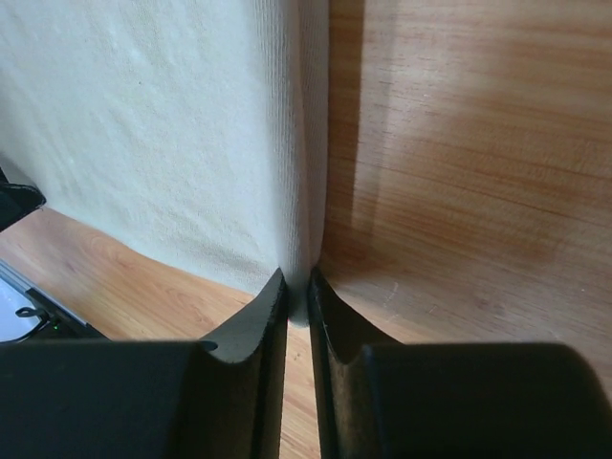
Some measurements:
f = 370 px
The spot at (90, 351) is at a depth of 0.03 metres.
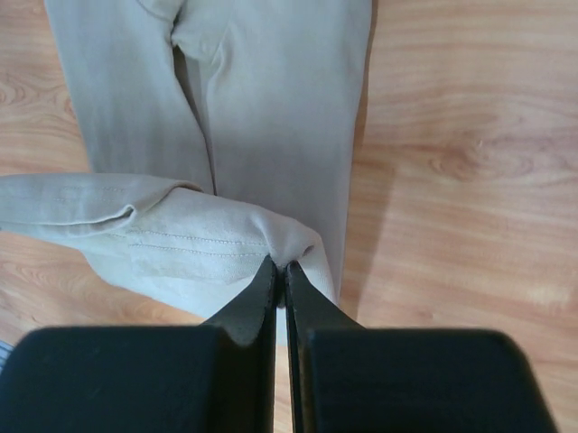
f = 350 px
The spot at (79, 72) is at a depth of 0.26 metres.
